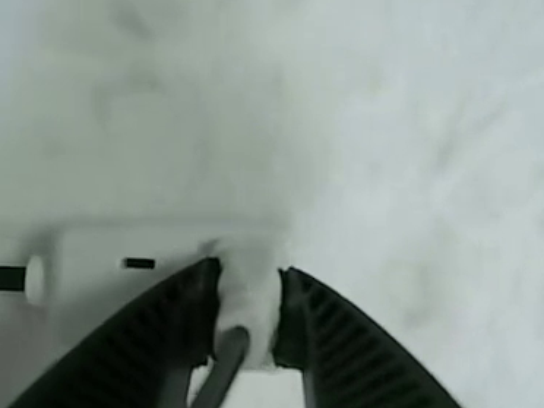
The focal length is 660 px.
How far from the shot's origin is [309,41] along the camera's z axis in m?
0.136

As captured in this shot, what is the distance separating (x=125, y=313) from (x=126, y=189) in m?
0.033

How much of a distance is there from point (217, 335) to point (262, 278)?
0.014m

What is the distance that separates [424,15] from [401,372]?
0.072 metres

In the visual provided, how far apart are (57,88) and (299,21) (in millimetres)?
53

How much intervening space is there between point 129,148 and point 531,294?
87 millimetres

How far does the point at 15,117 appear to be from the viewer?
14.0 centimetres

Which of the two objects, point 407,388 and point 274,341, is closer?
point 407,388

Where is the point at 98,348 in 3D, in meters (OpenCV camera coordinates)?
(-0.028, 0.023, 0.106)

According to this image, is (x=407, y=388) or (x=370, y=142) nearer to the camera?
(x=407, y=388)

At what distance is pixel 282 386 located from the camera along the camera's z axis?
138 mm

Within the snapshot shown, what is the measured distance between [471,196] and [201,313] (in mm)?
59

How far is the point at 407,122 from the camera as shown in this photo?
13.5 cm

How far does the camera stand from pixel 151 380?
0.101m

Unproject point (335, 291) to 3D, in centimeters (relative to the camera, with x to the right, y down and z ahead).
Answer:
(1.2, 1.7, 12.6)

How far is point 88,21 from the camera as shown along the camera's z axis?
138mm

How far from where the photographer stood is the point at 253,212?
0.451 feet

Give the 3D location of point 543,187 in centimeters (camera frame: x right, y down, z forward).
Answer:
(5.4, -0.3, 13.4)

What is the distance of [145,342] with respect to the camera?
109 mm

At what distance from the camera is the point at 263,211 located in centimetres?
13.7

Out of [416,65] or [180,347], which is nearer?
[180,347]
